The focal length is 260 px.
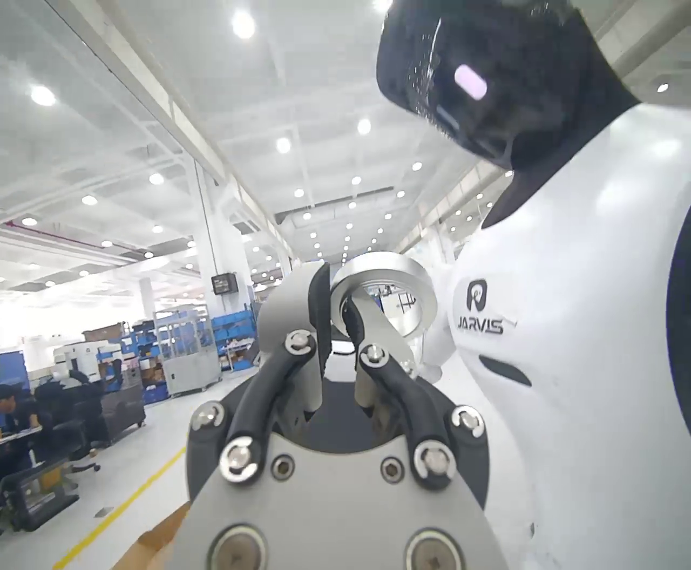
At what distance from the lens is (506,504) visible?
1211 millimetres

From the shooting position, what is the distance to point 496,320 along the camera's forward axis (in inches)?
8.56

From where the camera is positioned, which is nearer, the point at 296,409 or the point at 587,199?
the point at 296,409

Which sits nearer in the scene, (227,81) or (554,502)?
(554,502)

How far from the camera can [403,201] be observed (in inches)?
325.61

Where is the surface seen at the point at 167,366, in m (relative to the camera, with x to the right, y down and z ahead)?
(-3.503, 1.609, 5.208)

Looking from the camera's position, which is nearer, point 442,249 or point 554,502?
point 554,502

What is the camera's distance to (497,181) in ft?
21.96

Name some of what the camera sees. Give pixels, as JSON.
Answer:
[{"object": "silver ring", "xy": [378, 266]}]

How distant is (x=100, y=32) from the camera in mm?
2424

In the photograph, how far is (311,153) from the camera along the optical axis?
5869mm

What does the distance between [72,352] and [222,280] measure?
3158 mm

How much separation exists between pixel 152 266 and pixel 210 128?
13.922 feet

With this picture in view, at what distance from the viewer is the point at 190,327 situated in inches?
219.05

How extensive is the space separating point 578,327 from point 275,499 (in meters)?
0.20

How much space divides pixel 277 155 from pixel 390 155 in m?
2.80

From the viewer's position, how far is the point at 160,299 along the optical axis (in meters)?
6.96

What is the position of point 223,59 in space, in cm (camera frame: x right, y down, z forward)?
(-167.7, -339.3, 360.4)
